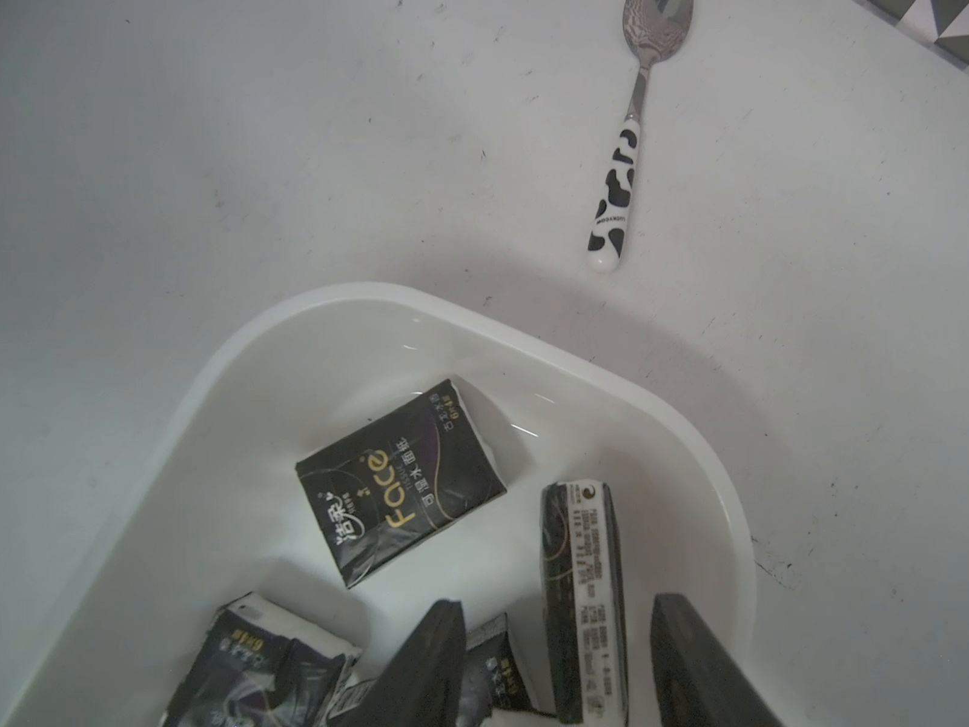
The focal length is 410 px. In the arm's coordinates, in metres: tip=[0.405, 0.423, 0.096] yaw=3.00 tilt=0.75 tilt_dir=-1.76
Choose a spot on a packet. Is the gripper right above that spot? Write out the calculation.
Packet: at (390, 483)
Going straight down, the gripper lands at: (524, 564)
Gap right in the image ~ -0.051 m
Gap up in the image ~ 0.029 m
Image right, in the arm's axes = (cos(yaw), sin(yaw)) = (cos(3.00), sin(3.00)) = (-0.990, 0.141)
Image up, in the arm's axes = (-sin(yaw), cos(yaw)) = (-0.141, -0.990)
Move = gap right * image right + gap up * image up = -0.051 * (-0.990, 0.141) + 0.029 * (-0.141, -0.990) = (0.046, -0.036) m
Goal = tip + move = (0.405, 0.423) + (0.046, -0.036) = (0.451, 0.387) m
Distance to move = sqrt(0.046**2 + (-0.036)**2) = 0.058 m
Lined up (within 0.02 m)? 0.058 >= 0.02, so no
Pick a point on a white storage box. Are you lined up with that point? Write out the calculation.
White storage box: at (213, 534)
Going straight down, the gripper lands at: (524, 564)
Gap right in the image ~ -0.112 m
Gap up in the image ~ 0.011 m
Image right, in the arm's axes = (cos(yaw), sin(yaw)) = (cos(3.00), sin(3.00)) = (-0.990, 0.141)
Image up, in the arm's axes = (-sin(yaw), cos(yaw)) = (-0.141, -0.990)
Move = gap right * image right + gap up * image up = -0.112 * (-0.990, 0.141) + 0.011 * (-0.141, -0.990) = (0.109, -0.027) m
Goal = tip + move = (0.405, 0.423) + (0.109, -0.027) = (0.514, 0.396) m
Distance to move = sqrt(0.109**2 + (-0.027)**2) = 0.112 m
Lined up (within 0.02 m)? 0.112 >= 0.02, so no
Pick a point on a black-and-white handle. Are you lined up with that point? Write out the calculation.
Black-and-white handle: at (608, 231)
Going straight down, the gripper lands at: (524, 564)
Gap right in the image ~ 0.040 m
Gap up in the image ~ 0.140 m
Image right, in the arm's axes = (cos(yaw), sin(yaw)) = (cos(3.00), sin(3.00)) = (-0.990, 0.141)
Image up, in the arm's axes = (-sin(yaw), cos(yaw)) = (-0.141, -0.990)
Move = gap right * image right + gap up * image up = 0.040 * (-0.990, 0.141) + 0.140 * (-0.141, -0.990) = (-0.059, -0.133) m
Goal = tip + move = (0.405, 0.423) + (-0.059, -0.133) = (0.346, 0.290) m
Distance to move = sqrt((-0.059)**2 + (-0.133)**2) = 0.145 m
Lined up (within 0.02 m)? 0.145 >= 0.02, so no
